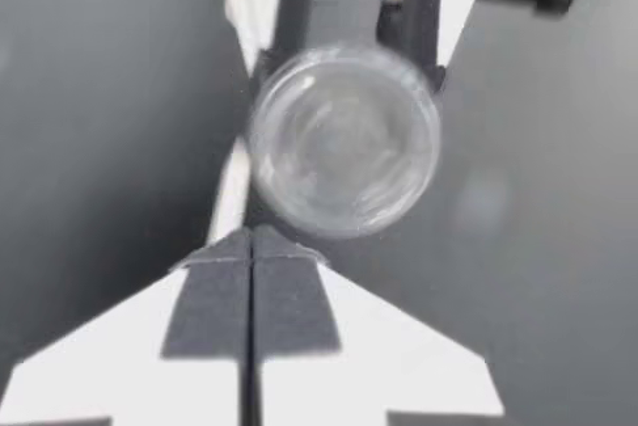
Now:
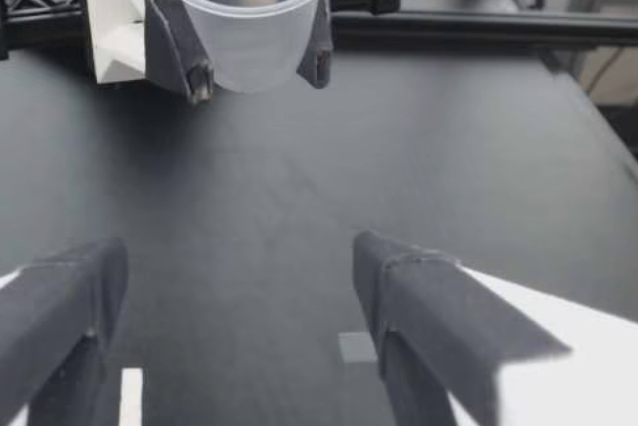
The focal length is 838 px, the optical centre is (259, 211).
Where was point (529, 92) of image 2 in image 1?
out of view
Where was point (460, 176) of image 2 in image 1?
[626, 42]
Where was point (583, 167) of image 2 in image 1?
out of view
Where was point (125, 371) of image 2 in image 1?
[233, 150]
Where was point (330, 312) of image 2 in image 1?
[461, 149]
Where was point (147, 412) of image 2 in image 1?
[250, 199]
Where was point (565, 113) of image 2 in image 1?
out of view
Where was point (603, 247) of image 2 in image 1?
out of view
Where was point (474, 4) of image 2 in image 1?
out of view
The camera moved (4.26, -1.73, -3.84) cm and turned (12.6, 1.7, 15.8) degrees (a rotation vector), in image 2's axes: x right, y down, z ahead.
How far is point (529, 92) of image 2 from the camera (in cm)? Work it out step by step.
Match in image 1: out of view, so can't triangulate
Depth ≈ 58.4 cm
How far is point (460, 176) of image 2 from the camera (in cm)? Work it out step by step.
Match in image 1: (626, 42)
Lens distortion: small
Corrected for the turn = (626, 42) rotated by (-12.6, -1.7, -15.8) degrees = (554, 141)
Disparity in x = 554 - 460 = 94 px
Pixels from centre = 554 - 259 = 295 px
Depth = (focal length * move right - pixels from centre * move ahead) / disparity = (838 * 4.26 - 295 * (-3.84)) / 94 = (3569.88 - (-1132.8)) / 94 = 4702.68 / 94 = 50.0 cm
